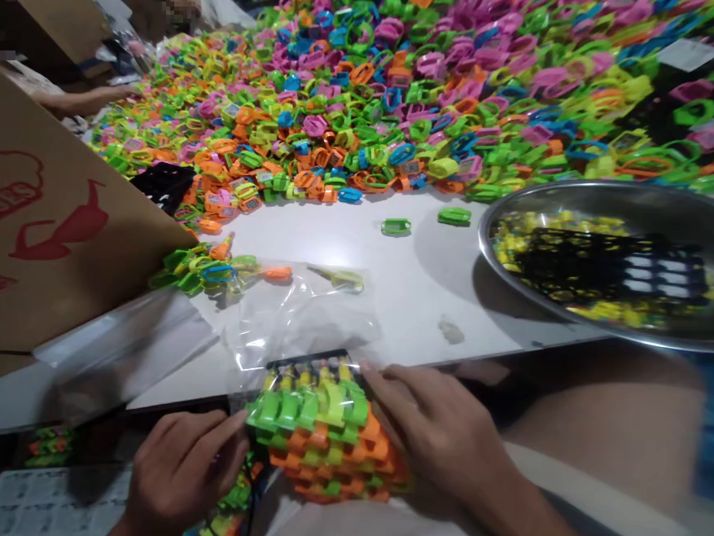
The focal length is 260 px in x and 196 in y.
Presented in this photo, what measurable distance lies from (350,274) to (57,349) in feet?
1.945

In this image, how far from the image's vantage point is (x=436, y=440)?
0.740 feet

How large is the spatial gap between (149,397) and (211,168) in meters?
0.647

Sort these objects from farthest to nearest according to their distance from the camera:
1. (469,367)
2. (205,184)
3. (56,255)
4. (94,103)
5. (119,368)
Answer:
(94,103) → (469,367) → (205,184) → (119,368) → (56,255)

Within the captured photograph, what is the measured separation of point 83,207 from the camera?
0.294 m

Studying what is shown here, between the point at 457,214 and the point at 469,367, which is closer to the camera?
the point at 457,214

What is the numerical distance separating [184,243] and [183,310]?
0.610ft

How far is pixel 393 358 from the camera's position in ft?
1.348

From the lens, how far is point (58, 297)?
349mm

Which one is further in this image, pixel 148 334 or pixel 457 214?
pixel 457 214

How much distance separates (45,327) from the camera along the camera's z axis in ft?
1.196

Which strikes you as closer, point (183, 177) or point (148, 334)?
point (148, 334)

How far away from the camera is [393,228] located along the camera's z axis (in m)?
0.572

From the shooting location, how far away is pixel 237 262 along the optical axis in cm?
49.1

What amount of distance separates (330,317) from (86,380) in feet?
1.491

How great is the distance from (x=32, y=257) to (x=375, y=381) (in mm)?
529

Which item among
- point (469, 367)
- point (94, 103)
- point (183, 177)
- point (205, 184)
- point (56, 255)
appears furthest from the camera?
point (94, 103)

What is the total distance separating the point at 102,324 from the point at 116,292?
88 millimetres

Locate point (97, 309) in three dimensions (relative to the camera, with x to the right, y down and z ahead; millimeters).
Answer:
(-519, 112, 416)

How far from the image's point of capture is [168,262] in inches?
18.17

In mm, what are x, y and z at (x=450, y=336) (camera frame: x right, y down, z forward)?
(139, 140, 443)

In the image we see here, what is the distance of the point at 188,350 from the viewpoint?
40.3cm

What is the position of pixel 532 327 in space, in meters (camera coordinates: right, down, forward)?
(0.258, 0.120, 0.461)
